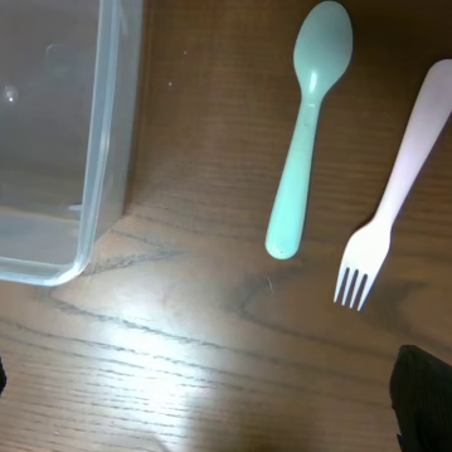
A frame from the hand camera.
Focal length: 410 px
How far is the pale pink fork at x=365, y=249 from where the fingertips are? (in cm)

20.1

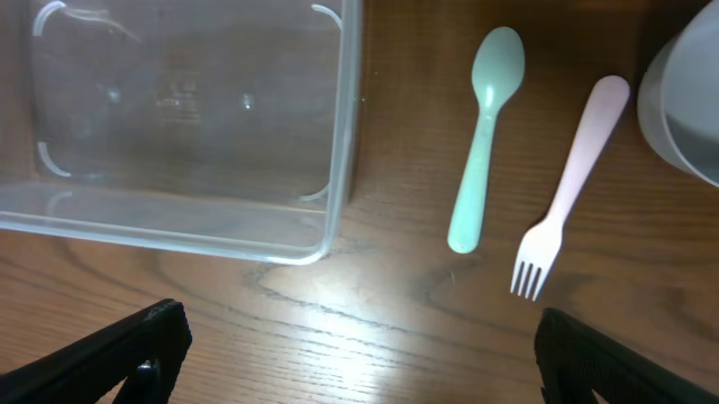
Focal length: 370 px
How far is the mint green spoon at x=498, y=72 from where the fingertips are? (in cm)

21.5

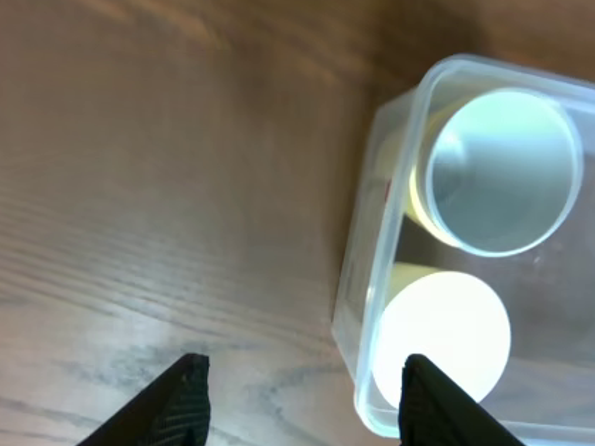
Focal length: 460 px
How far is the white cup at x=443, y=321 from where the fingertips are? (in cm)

15.9

